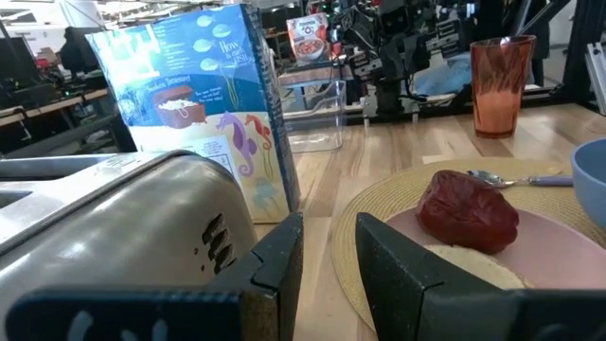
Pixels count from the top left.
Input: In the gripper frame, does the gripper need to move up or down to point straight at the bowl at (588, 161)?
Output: down
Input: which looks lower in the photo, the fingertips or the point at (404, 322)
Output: the point at (404, 322)
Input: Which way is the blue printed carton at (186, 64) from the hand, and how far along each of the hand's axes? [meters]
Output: left: 0.145, up: 0.052, forward: 0.267
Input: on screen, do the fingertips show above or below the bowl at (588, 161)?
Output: below
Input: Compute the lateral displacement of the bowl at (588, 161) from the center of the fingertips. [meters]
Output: right: 0.287
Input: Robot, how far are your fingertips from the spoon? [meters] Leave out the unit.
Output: 0.418
